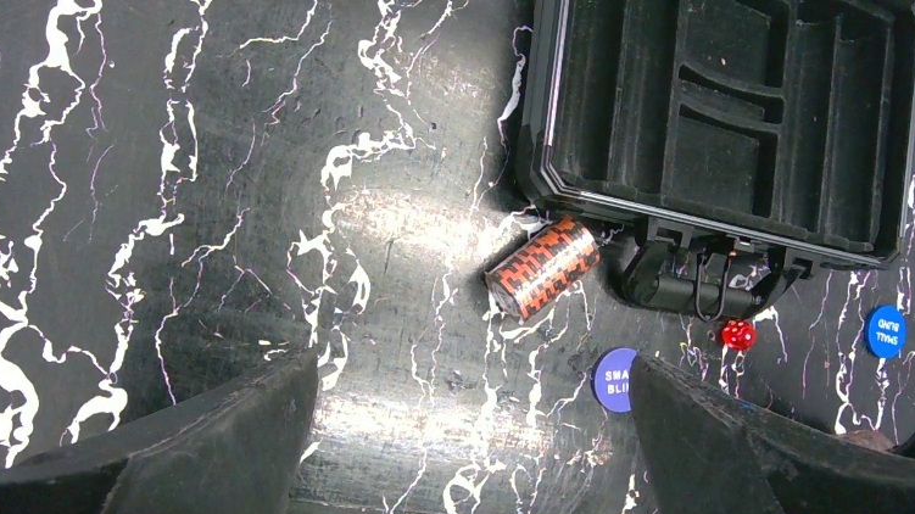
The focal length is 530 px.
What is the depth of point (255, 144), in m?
0.30
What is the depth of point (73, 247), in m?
0.28
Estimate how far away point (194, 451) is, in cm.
8.5
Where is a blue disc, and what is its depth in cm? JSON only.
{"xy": [885, 323], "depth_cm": 47.7}
